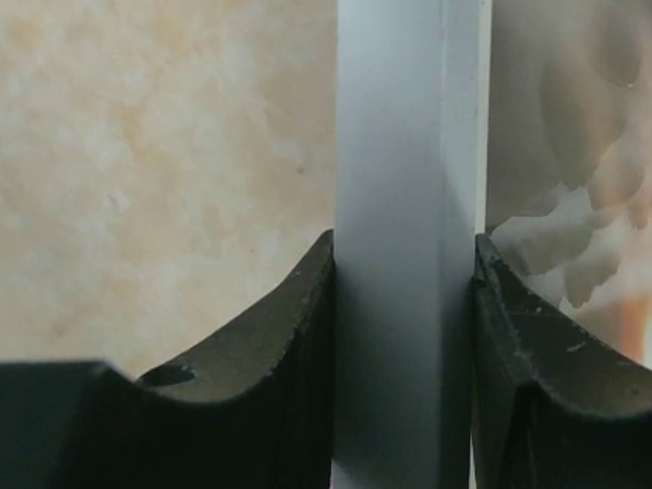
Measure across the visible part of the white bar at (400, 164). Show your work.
True size: about 2.4 cm
Endpoints: (337, 163), (478, 166)
Size in the image = sqrt((478 - 337)^2 + (166 - 163)^2) = 141 px
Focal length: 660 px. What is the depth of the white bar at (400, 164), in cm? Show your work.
Distance = focal length * true size / size in the image = 660 * 2.4 / 141 = 11.2 cm
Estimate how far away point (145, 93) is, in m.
0.45
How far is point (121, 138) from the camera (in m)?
0.45
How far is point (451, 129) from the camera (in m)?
0.11
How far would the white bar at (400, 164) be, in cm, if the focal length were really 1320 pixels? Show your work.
Distance = focal length * true size / size in the image = 1320 * 2.4 / 141 = 22.5 cm
